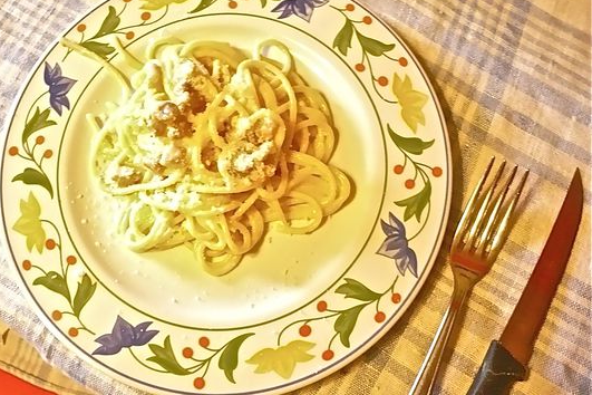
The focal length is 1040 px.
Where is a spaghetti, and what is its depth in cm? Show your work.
Position in the image: (214, 150)
Opposite edges: (96, 125), (348, 181)
Size in pixels = √((348 − 96)² + (181 − 125)²) = 258 px
Actual size ≈ 15.1 cm
Distance = focal length × actual size ÷ size in pixels = 1040 × 15.1 ÷ 258 = 60.9 cm
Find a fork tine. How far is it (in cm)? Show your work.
Position in the image: (469, 206)
Opposite edges: (452, 247), (493, 156)
Size in pixels = √((493 − 452)² + (247 − 156)²) = 100 px
Actual size ≈ 5.6 cm
Distance = focal length × actual size ÷ size in pixels = 1040 × 5.6 ÷ 100 = 58.2 cm
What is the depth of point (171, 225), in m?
0.60
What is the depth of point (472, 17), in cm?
67.8
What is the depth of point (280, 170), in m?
0.61
